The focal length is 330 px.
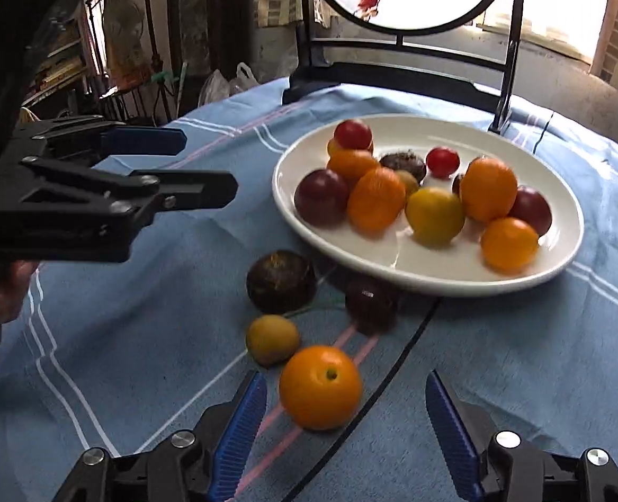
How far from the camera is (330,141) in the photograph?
0.29 meters

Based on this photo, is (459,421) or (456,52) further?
(456,52)

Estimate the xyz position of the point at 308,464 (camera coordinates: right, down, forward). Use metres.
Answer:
(-0.003, 0.095, 0.124)

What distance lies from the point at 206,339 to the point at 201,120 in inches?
16.29

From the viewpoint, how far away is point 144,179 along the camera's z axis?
4.47 inches

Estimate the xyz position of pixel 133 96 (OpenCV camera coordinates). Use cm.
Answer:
(-158.6, -141.7, 237.9)

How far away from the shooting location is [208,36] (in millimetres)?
1327

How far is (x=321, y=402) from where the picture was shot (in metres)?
0.12

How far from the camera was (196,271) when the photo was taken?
0.726 ft

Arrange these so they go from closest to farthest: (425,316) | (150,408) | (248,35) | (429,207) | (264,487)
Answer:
(264,487)
(150,408)
(425,316)
(429,207)
(248,35)

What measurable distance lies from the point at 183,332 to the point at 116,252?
0.327ft

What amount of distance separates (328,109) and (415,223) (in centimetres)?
30.0

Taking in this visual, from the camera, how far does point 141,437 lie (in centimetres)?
13.4

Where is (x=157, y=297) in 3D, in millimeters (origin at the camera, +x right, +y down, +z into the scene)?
(-105, 29, 206)

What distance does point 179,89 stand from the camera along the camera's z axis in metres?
1.61

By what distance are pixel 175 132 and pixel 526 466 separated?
0.776ft

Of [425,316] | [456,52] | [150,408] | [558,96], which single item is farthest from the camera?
[558,96]

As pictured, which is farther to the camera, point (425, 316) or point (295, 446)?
point (425, 316)

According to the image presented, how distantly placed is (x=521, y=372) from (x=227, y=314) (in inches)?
6.87

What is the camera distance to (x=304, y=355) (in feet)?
0.43

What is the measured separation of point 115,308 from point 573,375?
30.2 centimetres

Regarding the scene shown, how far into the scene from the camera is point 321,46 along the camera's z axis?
0.49 m

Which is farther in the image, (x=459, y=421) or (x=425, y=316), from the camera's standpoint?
(x=425, y=316)
